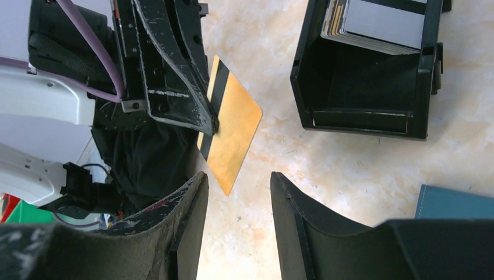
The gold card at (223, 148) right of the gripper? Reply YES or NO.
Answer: NO
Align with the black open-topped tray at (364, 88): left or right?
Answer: right
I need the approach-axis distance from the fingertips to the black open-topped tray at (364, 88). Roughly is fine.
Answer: 6in
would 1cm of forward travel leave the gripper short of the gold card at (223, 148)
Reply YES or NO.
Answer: YES
